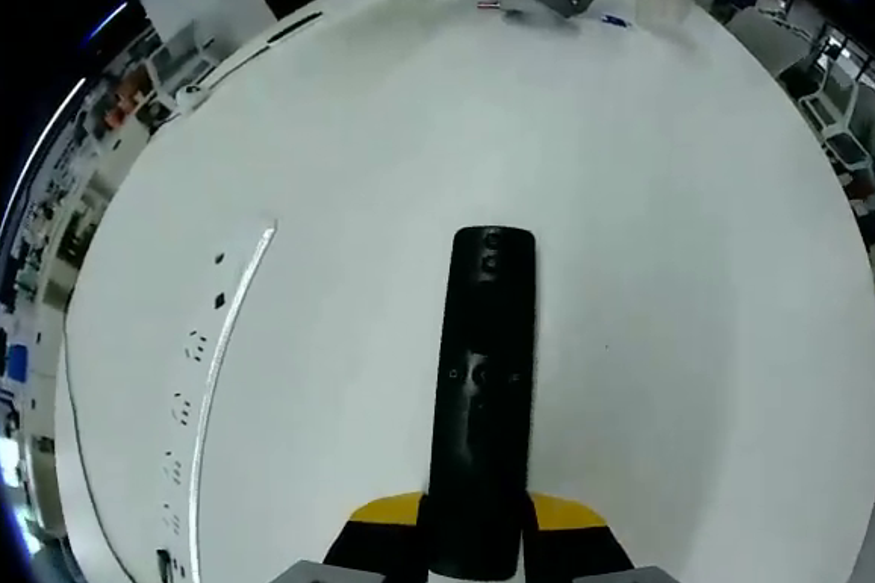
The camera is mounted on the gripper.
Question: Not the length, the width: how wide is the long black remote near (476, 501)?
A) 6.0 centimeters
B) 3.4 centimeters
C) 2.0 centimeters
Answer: B) 3.4 centimeters

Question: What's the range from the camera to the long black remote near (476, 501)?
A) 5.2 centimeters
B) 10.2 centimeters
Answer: B) 10.2 centimeters

